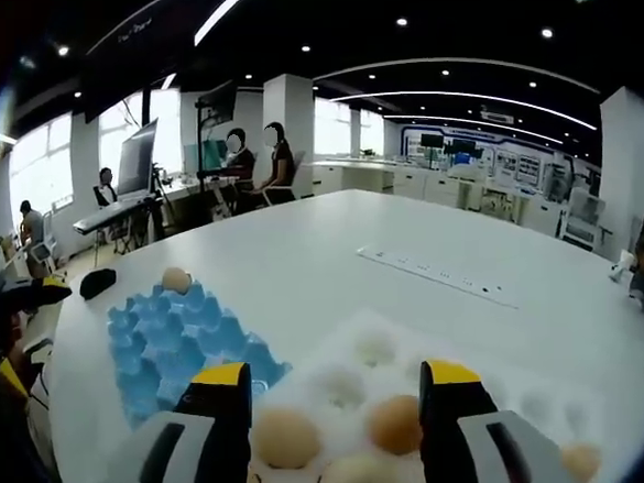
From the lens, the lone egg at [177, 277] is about 259 mm away.
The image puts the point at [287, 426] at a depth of 108 mm.
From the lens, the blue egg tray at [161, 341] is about 171 mm away.
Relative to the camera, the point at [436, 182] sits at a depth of 2241 mm.
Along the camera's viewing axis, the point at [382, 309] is 270 mm out.
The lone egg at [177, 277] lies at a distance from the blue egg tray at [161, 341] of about 105 mm.
